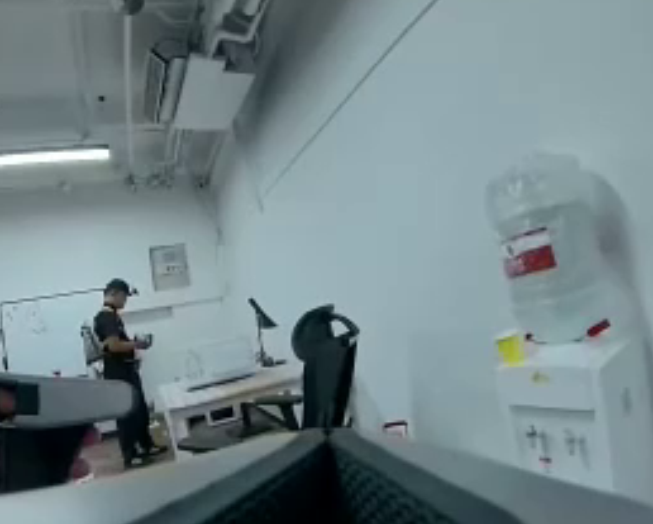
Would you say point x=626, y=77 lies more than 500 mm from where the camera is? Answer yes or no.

Yes

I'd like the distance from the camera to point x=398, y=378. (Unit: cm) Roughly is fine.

183 cm

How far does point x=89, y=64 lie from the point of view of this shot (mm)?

2724 mm

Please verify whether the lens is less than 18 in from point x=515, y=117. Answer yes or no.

No

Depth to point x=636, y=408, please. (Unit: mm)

746 mm

